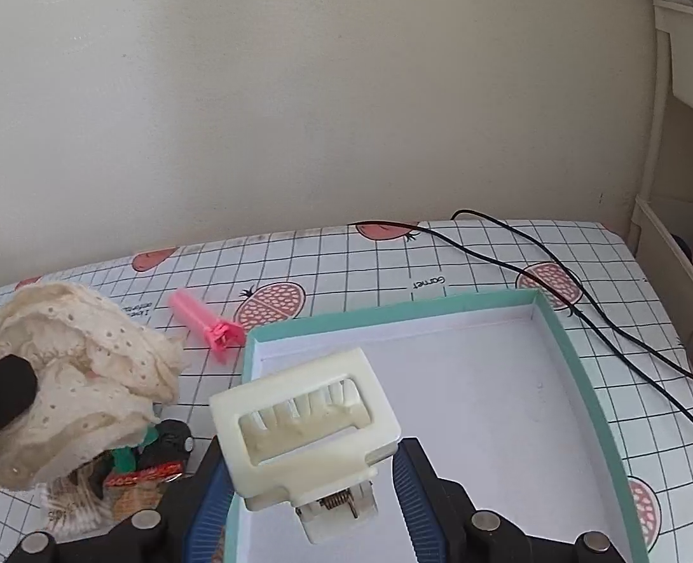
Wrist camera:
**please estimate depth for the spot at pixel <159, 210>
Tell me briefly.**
Measured from the camera, the spot at pixel <159, 210> is 52.0 centimeters away.

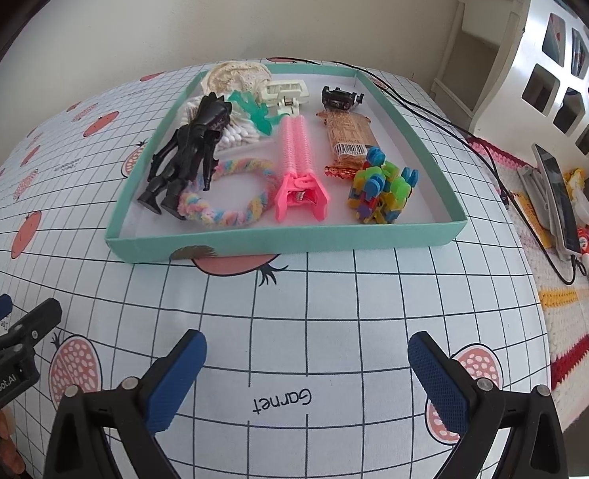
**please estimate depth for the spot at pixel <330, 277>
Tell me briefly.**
Measured from the camera, the spot at pixel <330, 277> is 14.0 centimeters away.

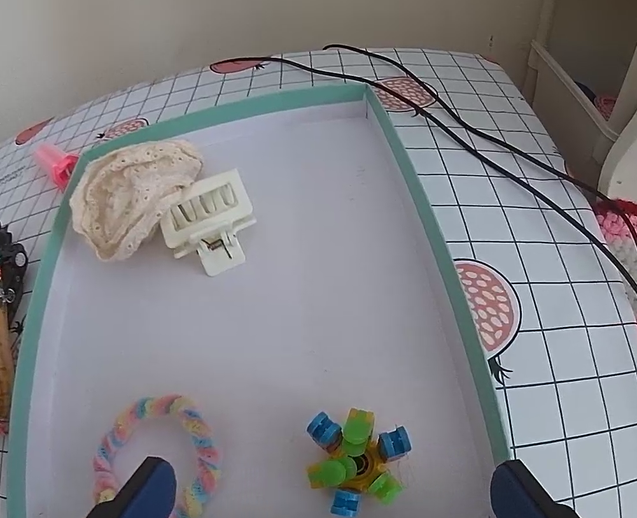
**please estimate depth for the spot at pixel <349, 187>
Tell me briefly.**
Measured from the camera, the spot at pixel <349, 187> is 24.4 centimeters away.

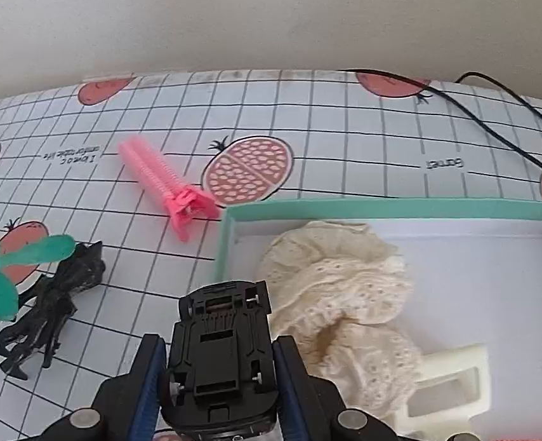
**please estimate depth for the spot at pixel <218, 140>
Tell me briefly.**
Measured from the camera, the spot at pixel <218, 140> is 30.5 centimeters away.

